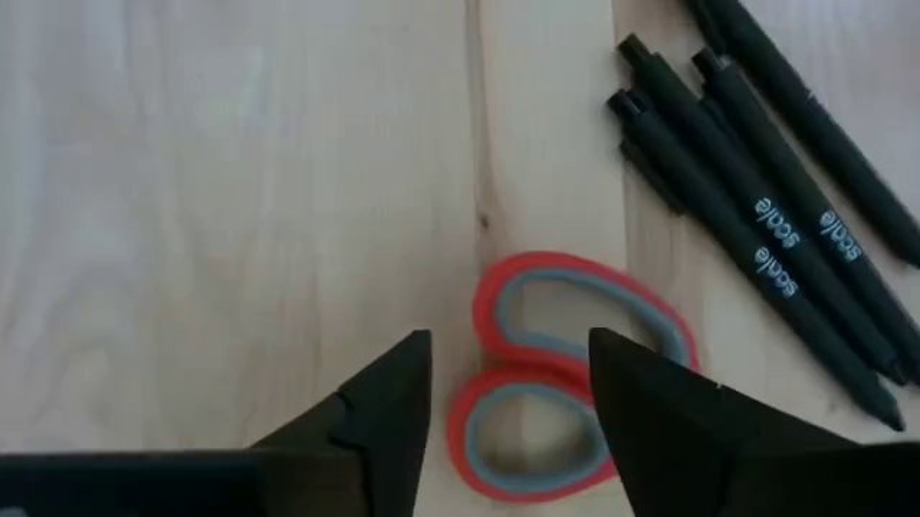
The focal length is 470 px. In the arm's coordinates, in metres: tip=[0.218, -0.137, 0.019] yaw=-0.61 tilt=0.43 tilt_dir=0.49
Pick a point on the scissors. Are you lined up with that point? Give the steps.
Scissors: pixel (541, 371)
Going straight down, the gripper lands at: (477, 330)
Gap right in the picture ≈ 0.021 m
Gap up in the picture ≈ -0.013 m
Picture right, in the arm's axes = (cos(yaw), sin(yaw)) = (cos(-0.61), sin(-0.61)) = (0.820, -0.573)
Picture up, in the arm's axes = (-sin(yaw), cos(yaw)) = (0.573, 0.820)
Move = gap right · picture right + gap up · picture up = 0.021 · (0.820, -0.573) + (-0.013) · (0.573, 0.820) = (0.010, -0.023) m
Goal = tip + move = (0.218, -0.137) + (0.010, -0.023) = (0.228, -0.160) m
Distance to move = √(0.010² + (-0.023)²) = 0.025 m
Lined up (within 0.02 m)? 0.025 ≥ 0.02, so no
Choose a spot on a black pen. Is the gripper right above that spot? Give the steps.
Black pen: pixel (749, 188)
Going straight down, the gripper lands at: (477, 330)
Gap right in the picture ≈ 0.093 m
Gap up in the picture ≈ 0.045 m
Picture right, in the arm's axes = (cos(yaw), sin(yaw)) = (cos(-0.61), sin(-0.61)) = (0.820, -0.573)
Picture up, in the arm's axes = (-sin(yaw), cos(yaw)) = (0.573, 0.820)
Move = gap right · picture right + gap up · picture up = 0.093 · (0.820, -0.573) + 0.045 · (0.573, 0.820) = (0.102, -0.016) m
Goal = tip + move = (0.218, -0.137) + (0.102, -0.016) = (0.320, -0.153) m
Distance to move = √(0.102² + (-0.016)²) = 0.103 m
Lined up (within 0.02 m)? 0.103 ≥ 0.02, so no
